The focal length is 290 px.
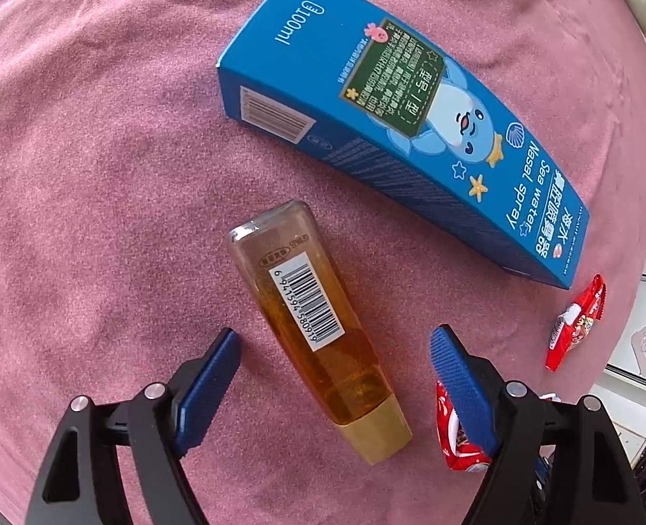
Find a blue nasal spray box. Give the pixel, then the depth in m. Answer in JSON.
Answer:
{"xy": [407, 125], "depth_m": 0.073}

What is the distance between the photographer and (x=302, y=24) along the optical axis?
0.06 m

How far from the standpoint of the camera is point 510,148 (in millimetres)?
84

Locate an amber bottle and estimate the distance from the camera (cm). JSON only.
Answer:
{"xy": [321, 326], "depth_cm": 9.5}

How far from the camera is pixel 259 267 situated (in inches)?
3.42

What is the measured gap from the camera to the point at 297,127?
0.272ft

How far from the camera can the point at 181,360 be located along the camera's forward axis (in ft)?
0.35

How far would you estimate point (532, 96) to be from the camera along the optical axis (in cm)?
13.8

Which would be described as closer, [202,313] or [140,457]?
[140,457]

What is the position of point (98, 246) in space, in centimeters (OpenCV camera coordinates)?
(-8.9, -0.6, 9.1)

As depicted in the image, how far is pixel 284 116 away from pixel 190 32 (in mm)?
71

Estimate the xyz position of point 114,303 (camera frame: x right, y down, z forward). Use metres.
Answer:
(-0.084, 0.017, 0.096)

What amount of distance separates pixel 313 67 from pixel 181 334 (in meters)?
0.10

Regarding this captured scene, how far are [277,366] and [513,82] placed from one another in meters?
0.21

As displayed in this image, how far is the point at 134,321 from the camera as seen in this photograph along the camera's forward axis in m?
0.10

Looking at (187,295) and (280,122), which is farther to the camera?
(187,295)

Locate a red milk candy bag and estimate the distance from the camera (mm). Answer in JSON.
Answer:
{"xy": [574, 322], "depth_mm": 156}

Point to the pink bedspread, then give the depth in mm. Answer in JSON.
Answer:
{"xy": [95, 173], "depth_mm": 87}

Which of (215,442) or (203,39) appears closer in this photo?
(203,39)

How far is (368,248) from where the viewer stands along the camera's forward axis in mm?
123

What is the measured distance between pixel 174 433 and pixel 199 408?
0.58 inches
